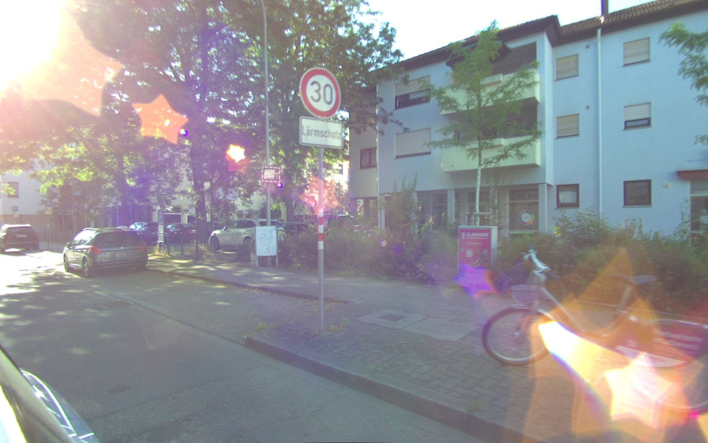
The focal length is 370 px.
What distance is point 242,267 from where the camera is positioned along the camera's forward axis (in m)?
10.9

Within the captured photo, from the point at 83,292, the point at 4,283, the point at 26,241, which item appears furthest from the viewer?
the point at 26,241

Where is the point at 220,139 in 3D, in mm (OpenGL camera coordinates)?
(-4556, 2785, -13073)

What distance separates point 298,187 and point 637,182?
1732cm

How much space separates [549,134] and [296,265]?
45.0ft

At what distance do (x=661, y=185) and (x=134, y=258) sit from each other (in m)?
20.5

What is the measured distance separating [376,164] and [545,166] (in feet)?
29.0

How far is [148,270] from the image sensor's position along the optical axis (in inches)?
470

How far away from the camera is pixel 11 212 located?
103 ft

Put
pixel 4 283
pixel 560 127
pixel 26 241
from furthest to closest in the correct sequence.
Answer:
pixel 26 241, pixel 560 127, pixel 4 283

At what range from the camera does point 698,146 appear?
14.8m

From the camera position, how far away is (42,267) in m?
14.0

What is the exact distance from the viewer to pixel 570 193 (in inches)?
693

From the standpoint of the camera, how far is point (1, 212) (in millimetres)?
36054

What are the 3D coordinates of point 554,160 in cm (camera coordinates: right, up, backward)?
(999, 282, -1782)

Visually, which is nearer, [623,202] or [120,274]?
[120,274]

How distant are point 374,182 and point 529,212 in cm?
945

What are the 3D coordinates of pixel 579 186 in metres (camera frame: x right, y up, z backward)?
(10.85, 1.52, -17.27)

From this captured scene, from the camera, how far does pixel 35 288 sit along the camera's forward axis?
891 centimetres

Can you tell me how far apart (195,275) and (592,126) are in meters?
17.7

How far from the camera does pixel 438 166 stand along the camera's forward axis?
19282mm

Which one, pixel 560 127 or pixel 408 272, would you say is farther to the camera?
pixel 560 127

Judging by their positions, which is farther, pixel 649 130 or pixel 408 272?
pixel 649 130
